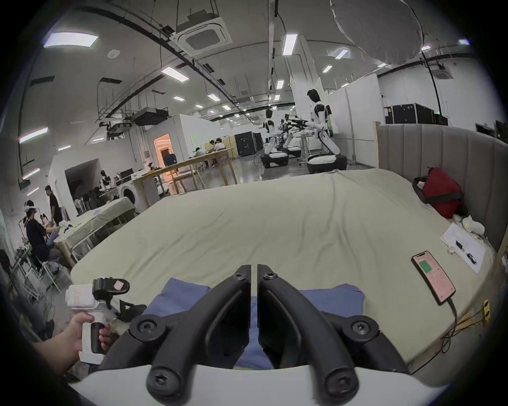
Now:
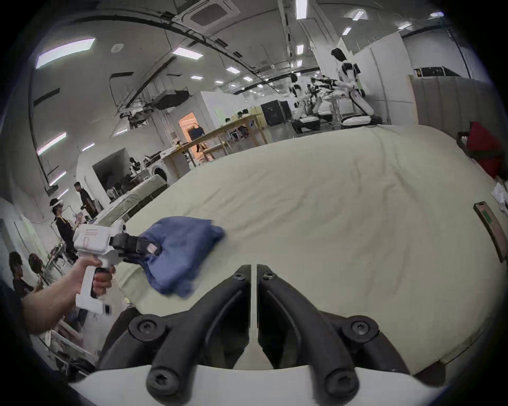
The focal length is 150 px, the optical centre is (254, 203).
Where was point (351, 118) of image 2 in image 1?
[317, 157]
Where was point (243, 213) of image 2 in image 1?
[205, 261]
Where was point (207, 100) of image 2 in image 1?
[184, 124]
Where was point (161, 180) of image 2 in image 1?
[129, 203]
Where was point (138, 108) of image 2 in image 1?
[118, 120]
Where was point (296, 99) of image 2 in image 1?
[268, 134]
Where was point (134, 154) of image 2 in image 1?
[105, 168]
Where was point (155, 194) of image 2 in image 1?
[124, 219]
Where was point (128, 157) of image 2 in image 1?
[99, 169]
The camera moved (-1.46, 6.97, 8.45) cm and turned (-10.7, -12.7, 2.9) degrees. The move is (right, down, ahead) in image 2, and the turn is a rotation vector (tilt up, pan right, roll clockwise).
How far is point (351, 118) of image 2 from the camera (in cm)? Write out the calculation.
Match in image 1: (317, 157)
Lens distortion: too large to triangulate
Estimated depth ≈ 175.9 cm
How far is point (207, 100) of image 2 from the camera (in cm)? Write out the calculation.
Match in image 1: (184, 124)
Lens distortion: too large to triangulate
Estimated depth ≈ 574.1 cm
